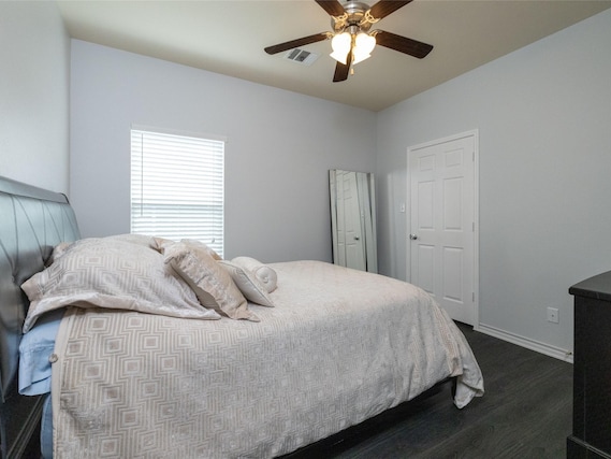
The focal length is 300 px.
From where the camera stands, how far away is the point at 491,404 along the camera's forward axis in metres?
1.89

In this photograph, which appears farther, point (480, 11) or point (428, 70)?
point (428, 70)

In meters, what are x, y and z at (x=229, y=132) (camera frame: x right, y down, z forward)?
(-0.86, -1.10, 3.39)

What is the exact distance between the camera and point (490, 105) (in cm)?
308

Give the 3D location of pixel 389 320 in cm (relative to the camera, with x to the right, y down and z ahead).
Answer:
(46, 50, 163)

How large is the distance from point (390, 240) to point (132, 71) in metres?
3.65

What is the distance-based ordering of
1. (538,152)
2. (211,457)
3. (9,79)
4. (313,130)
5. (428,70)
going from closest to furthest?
(211,457), (9,79), (538,152), (428,70), (313,130)

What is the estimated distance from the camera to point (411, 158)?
395 cm

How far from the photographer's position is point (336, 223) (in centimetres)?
405

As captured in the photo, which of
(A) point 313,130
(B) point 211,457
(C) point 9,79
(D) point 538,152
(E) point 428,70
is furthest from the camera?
(A) point 313,130

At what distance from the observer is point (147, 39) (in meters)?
2.70

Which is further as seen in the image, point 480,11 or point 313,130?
point 313,130

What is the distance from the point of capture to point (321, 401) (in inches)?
52.4

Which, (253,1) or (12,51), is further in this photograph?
(253,1)

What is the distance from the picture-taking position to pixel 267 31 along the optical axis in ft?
8.40

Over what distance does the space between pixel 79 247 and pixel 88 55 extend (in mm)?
2491

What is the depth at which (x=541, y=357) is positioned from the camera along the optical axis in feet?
8.47

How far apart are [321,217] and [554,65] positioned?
2764mm

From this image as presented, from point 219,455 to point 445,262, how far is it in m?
3.21

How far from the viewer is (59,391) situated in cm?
92

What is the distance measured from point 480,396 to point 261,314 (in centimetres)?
160

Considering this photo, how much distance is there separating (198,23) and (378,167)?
293 cm

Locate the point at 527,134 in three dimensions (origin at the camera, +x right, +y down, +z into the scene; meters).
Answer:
(2.10, -0.89, 2.78)
